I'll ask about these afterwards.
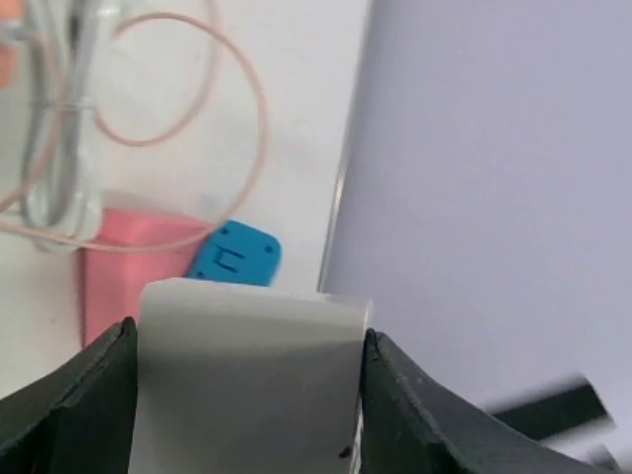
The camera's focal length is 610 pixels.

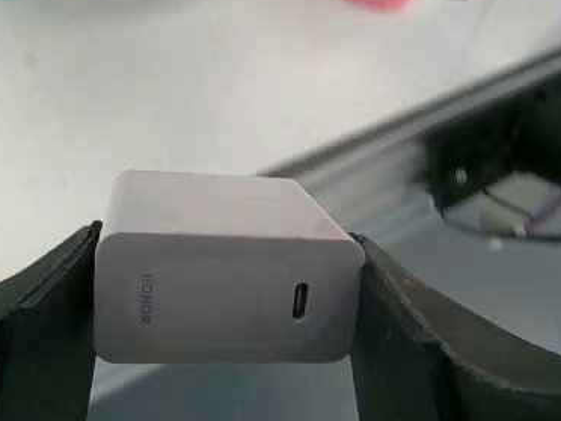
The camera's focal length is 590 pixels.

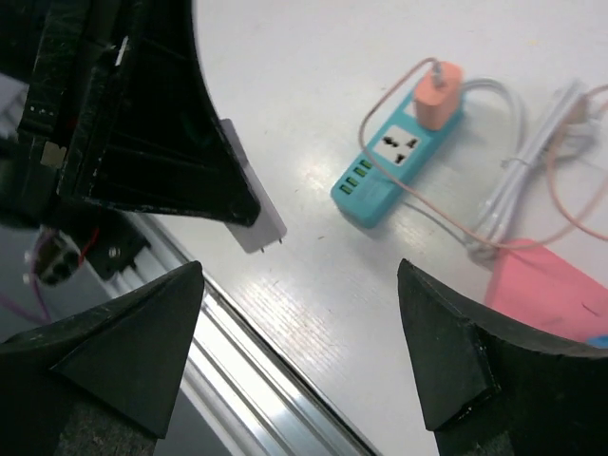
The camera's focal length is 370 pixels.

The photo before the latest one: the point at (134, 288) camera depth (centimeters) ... 11.4
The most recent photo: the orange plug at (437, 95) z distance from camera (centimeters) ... 31.2
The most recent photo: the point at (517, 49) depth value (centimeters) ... 37.9
